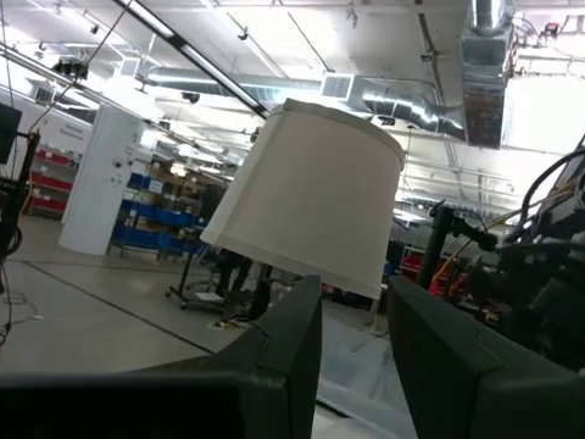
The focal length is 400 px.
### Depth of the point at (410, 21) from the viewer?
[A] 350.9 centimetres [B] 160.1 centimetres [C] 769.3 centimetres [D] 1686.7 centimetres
[A] 350.9 centimetres

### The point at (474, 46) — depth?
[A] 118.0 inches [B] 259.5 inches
[A] 118.0 inches

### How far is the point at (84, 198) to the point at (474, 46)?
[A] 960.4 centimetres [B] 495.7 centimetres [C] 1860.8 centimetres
[B] 495.7 centimetres

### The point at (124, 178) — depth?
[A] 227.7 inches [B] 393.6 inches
[A] 227.7 inches

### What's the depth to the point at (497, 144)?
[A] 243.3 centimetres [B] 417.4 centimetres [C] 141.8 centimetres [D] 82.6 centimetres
[B] 417.4 centimetres

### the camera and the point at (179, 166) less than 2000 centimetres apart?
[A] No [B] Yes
[B] Yes

